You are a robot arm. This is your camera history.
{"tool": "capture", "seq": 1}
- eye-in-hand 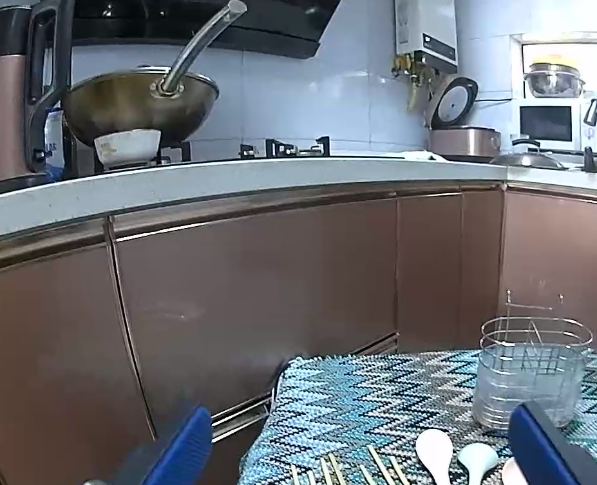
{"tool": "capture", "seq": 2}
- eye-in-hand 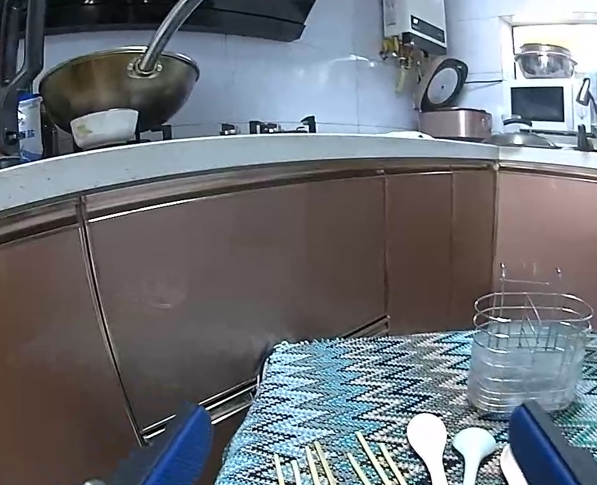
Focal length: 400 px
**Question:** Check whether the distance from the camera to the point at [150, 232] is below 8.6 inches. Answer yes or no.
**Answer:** no

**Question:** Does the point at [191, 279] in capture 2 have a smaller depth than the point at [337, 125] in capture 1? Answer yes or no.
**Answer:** yes

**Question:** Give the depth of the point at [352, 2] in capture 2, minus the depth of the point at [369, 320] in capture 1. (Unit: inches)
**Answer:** 24.1 inches

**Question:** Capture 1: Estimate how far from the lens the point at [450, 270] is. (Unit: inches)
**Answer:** about 38.9 inches

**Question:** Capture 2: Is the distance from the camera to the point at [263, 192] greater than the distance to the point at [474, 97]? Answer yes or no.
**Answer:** no

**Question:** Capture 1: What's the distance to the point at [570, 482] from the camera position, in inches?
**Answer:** about 2.4 inches

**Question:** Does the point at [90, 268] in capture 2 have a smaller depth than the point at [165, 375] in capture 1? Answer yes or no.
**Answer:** yes

